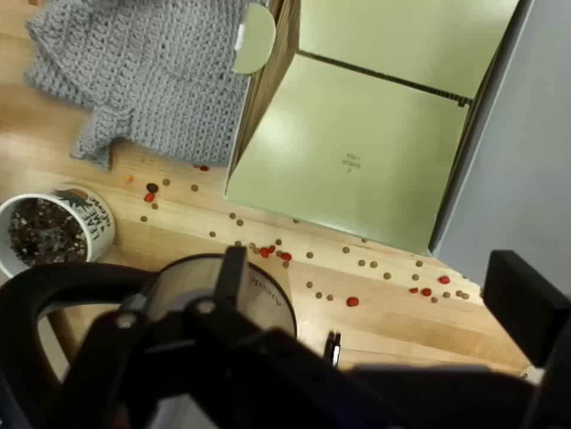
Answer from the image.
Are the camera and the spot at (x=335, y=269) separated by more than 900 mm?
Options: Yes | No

No

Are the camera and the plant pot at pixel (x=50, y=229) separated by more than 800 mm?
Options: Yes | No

No

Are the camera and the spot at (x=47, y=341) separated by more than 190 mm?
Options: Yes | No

Yes

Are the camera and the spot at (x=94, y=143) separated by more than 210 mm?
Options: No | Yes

Yes

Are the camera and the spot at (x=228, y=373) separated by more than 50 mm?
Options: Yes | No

Yes

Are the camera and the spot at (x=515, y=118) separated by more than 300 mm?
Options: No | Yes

No

